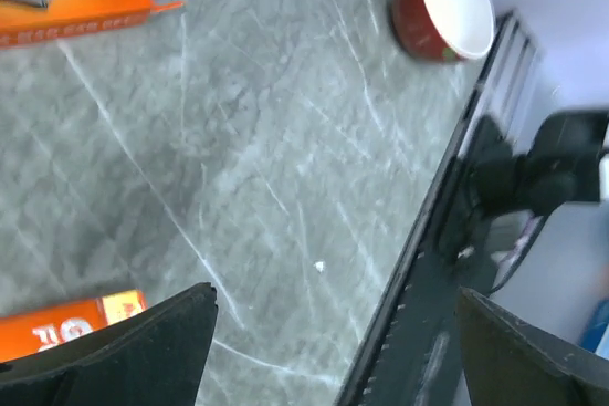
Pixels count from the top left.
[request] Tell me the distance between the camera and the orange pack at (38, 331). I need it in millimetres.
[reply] 215
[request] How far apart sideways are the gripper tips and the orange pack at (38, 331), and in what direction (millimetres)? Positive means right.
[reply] -152
